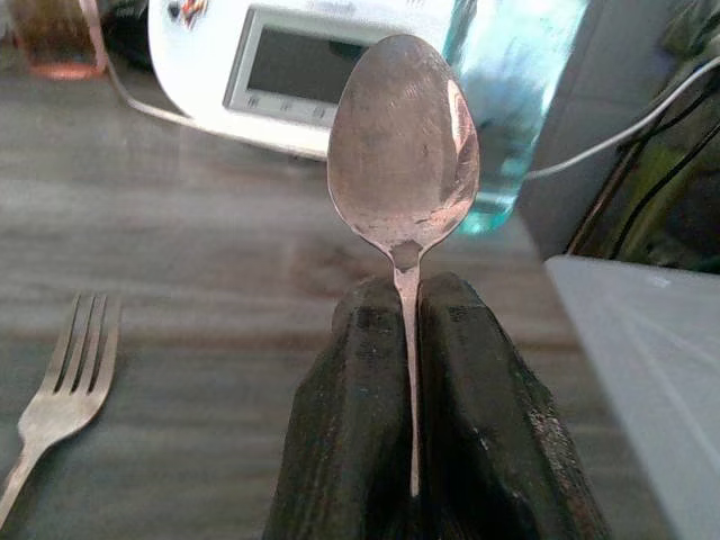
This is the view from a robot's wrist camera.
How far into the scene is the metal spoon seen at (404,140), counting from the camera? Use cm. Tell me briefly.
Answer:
Roughly 11.8 cm from the viewpoint.
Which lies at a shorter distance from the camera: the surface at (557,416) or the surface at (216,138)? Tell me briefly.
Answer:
Looks like the surface at (557,416).
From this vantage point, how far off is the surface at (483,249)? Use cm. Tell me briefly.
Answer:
Looks like 27.7 cm.
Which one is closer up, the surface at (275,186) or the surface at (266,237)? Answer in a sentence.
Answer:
Pretty sure it's the surface at (266,237).
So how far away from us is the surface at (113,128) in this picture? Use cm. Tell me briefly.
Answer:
35.4 cm or so.
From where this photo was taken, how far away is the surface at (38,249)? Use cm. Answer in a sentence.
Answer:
It's 21.9 cm away.
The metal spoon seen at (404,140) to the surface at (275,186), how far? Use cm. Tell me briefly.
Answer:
Somewhere around 20.3 cm.
